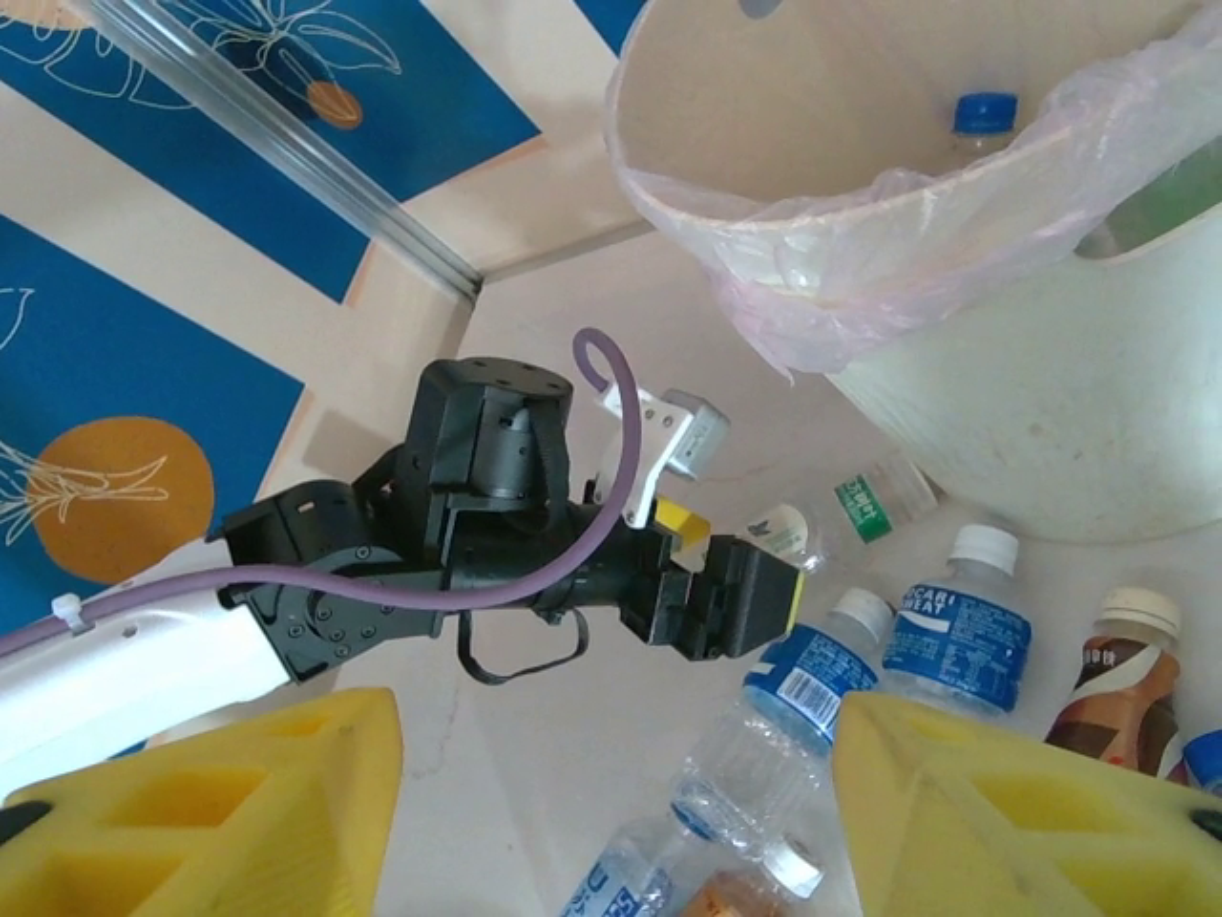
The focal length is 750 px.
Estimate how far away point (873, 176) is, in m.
0.428
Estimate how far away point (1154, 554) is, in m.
0.378
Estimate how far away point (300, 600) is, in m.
0.305
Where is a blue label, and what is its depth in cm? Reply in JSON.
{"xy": [961, 640], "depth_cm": 36.1}
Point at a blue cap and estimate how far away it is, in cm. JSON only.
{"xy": [982, 113], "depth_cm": 40.5}
